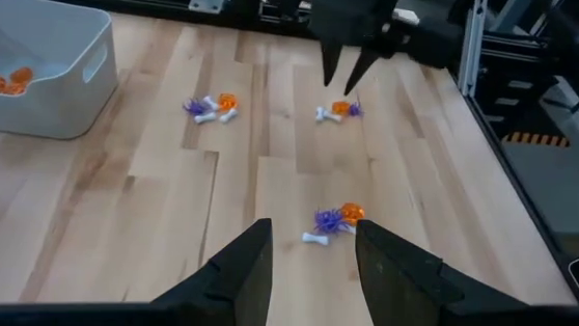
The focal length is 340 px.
the depth at the point at column 240, row 86 (cm)?
=> approximately 46.0 cm
Compared with the point at column 431, row 204, is the point at column 391, row 314 closer to the camera? True or false?
=> true
Camera distance of the point at column 188, row 18 (cm)?
=> approximately 54.5 cm
